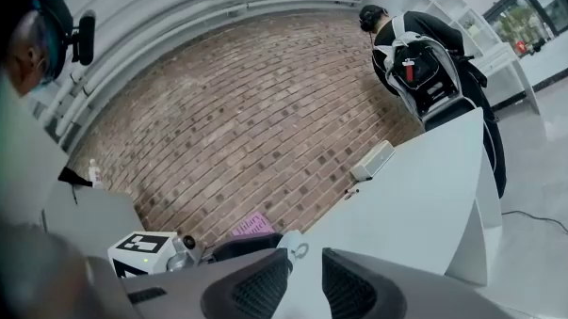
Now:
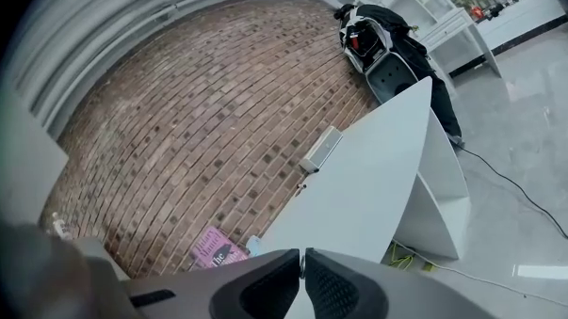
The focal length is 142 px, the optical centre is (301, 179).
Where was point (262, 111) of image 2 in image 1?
[322, 116]
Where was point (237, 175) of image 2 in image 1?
[292, 169]
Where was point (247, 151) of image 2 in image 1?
[305, 149]
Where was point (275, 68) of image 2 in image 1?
[336, 80]
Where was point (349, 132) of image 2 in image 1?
[403, 148]
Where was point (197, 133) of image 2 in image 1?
[260, 123]
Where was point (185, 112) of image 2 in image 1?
[251, 102]
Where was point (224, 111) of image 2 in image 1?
[289, 109]
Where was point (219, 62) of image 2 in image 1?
[286, 64]
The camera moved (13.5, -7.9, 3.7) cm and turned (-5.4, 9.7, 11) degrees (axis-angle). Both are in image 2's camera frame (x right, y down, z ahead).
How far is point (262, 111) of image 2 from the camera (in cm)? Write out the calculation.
In image 1: (322, 116)
Lens distortion: too large to triangulate
Depth ≈ 75.9 cm
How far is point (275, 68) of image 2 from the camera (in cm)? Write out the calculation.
In image 1: (336, 80)
Lens distortion: too large to triangulate
Depth ≈ 82.1 cm
